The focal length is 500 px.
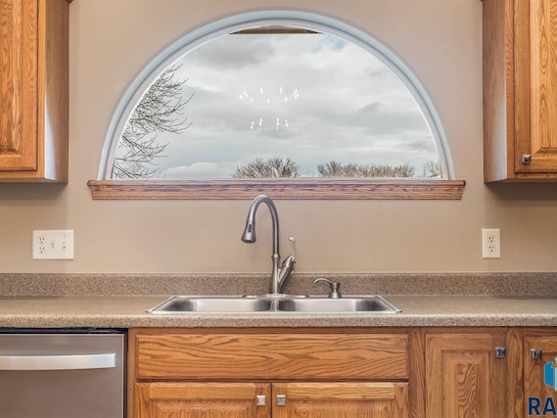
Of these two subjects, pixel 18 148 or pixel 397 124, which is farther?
pixel 397 124

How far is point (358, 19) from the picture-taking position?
215cm

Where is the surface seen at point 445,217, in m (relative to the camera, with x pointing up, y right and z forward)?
(-0.04, 0.71, 2.11)

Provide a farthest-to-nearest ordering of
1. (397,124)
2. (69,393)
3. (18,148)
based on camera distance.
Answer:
(397,124), (18,148), (69,393)

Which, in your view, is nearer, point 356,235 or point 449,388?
point 449,388

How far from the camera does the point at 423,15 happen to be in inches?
84.2

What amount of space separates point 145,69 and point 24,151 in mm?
619

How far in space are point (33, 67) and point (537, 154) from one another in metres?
1.87

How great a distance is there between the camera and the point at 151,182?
2.10 meters

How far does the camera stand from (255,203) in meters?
1.96

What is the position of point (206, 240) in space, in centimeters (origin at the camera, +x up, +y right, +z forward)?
(-13, -31, 210)

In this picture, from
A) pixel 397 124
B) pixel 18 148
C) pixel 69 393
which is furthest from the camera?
pixel 397 124

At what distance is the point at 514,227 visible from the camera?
2.11m

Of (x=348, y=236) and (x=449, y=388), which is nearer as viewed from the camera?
(x=449, y=388)

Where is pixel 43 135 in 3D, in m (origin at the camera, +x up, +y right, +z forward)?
(0.27, -0.87, 1.84)

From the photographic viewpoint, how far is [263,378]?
155 centimetres

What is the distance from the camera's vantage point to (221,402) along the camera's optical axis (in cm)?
154

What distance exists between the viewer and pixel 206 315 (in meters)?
1.57

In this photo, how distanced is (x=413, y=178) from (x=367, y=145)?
25 cm

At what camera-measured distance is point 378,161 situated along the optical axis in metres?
2.22

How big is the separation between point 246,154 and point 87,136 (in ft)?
2.23

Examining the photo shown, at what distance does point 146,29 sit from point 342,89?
2.92 ft

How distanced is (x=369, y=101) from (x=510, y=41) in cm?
60
